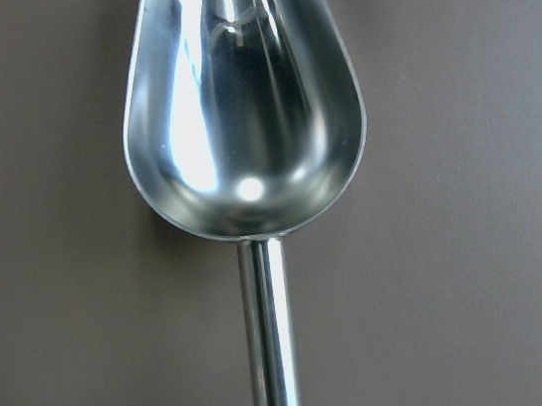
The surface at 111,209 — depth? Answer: 22 centimetres.
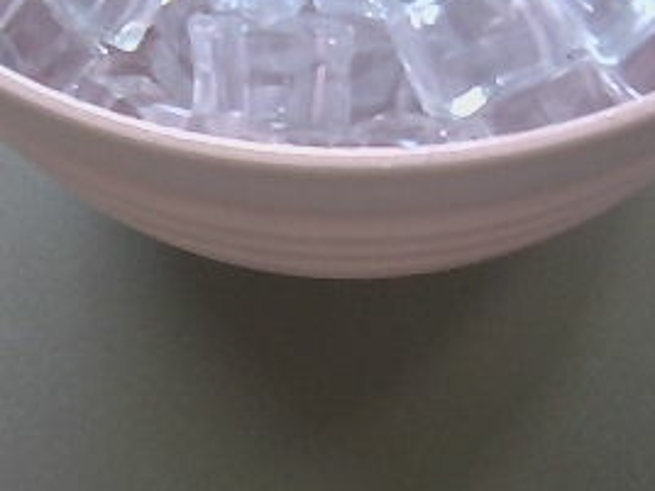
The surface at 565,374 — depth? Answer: 25 centimetres.
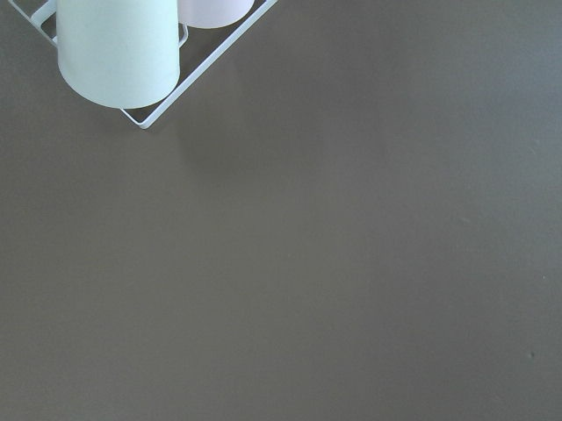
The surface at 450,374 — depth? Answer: 36 centimetres.
